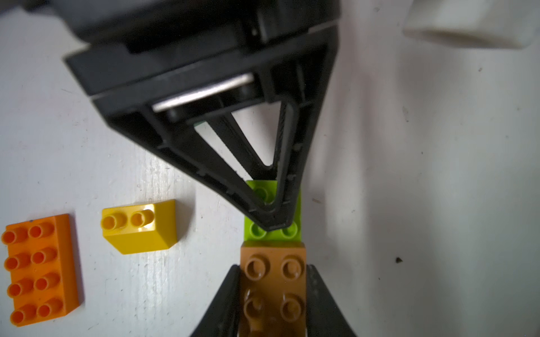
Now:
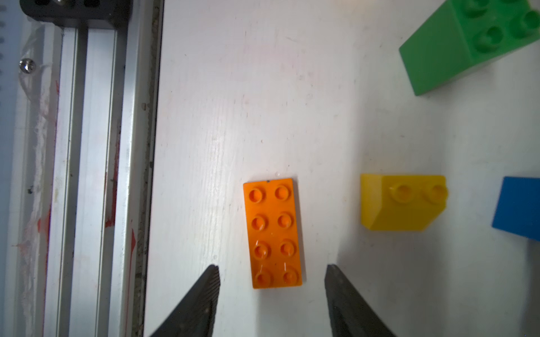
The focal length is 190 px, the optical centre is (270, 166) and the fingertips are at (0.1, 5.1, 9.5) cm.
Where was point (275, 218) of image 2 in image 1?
[31, 256]
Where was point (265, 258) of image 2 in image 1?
[19, 296]
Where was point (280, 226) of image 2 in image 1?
[35, 263]
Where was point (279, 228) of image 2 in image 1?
[34, 264]
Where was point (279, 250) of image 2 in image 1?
[34, 285]
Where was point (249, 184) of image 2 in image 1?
[12, 226]
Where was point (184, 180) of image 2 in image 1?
out of view
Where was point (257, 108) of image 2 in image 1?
[33, 152]
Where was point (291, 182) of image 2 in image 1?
[58, 219]
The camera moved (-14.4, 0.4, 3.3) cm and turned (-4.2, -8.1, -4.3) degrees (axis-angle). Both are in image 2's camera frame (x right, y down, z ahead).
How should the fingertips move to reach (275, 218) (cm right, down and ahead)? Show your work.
In image 1: (31, 256)
Lens distortion: small
Corrected for the turn = (31, 256) rotated by (4.2, 8.1, 4.3) degrees = (91, 214)
Shift in x = 91 - 275 = -184 px
Pixels from centre = 91 - 270 = -179 px
Depth = (focal length * move right - pixels from centre * move ahead) / shift = (190 * (-14.4) - (-179) * 3.3) / (-184) = (-2736 - (-590.7)) / (-184) = -2145.3 / (-184) = 11.7 cm
Right of the camera: about 0.3 cm
Down from the camera: about 3.0 cm
From the fingertips = (right, down, depth) - fingertips = (0.3, 3.0, 11.7) - (0.1, 5.1, 9.5) = (0.2, -2.1, 2.2) cm
Between the fingers? no
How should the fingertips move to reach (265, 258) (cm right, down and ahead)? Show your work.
In image 1: (19, 296)
Lens distortion: small
Corrected for the turn = (19, 296) rotated by (4.2, 8.1, 4.3) degrees = (82, 245)
Shift in x = 82 - 265 = -183 px
Pixels from centre = 82 - 270 = -188 px
Depth = (focal length * move right - pixels from centre * move ahead) / shift = (190 * (-14.4) - (-188) * 3.3) / (-183) = (-2736 - (-620.4)) / (-183) = -2115.6 / (-183) = 11.6 cm
Right of the camera: about -0.3 cm
Down from the camera: about 5.3 cm
From the fingertips = (right, down, depth) - fingertips = (-0.3, 5.3, 11.6) - (0.1, 5.1, 9.5) = (-0.4, 0.2, 2.1) cm
Between the fingers? no
